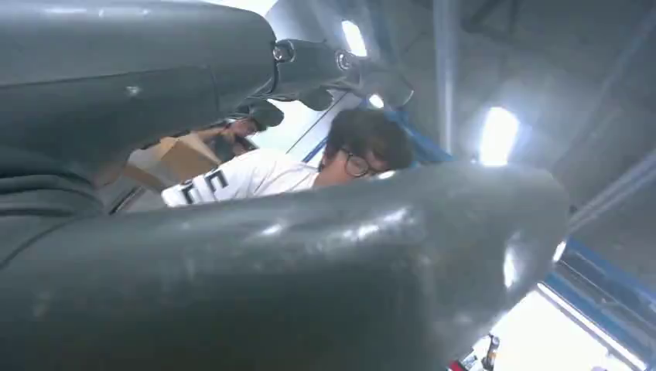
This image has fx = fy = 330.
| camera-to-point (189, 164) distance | 41.6 inches. |
